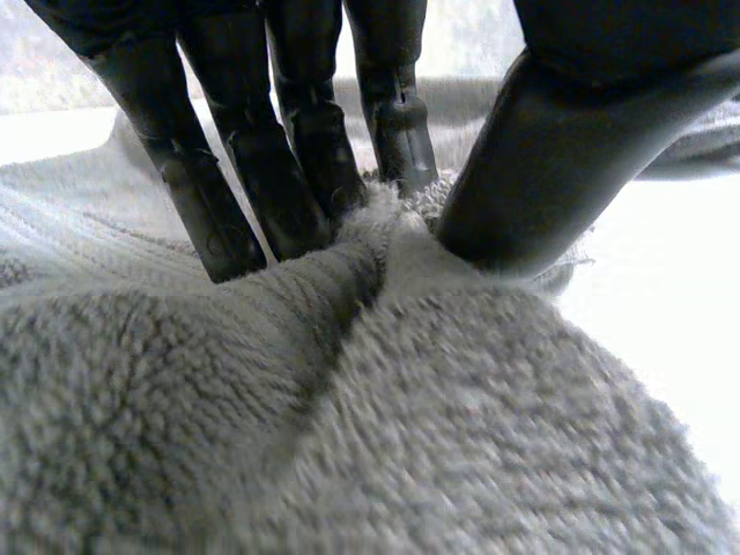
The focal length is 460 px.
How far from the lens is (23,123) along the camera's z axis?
482 mm

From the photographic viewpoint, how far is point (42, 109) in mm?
519

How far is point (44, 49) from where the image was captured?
19.74 inches
